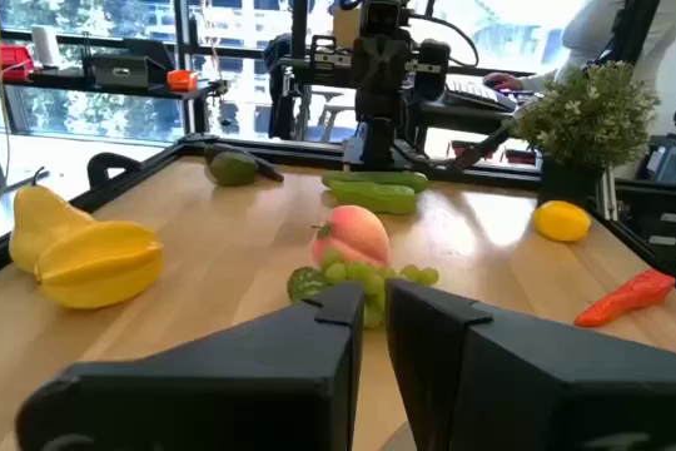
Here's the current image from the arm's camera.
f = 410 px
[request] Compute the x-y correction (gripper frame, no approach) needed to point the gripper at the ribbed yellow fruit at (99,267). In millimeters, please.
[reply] It's 214 mm to the left and 93 mm down in the gripper's frame.
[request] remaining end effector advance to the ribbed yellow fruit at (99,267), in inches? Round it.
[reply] Approximately 8 in.
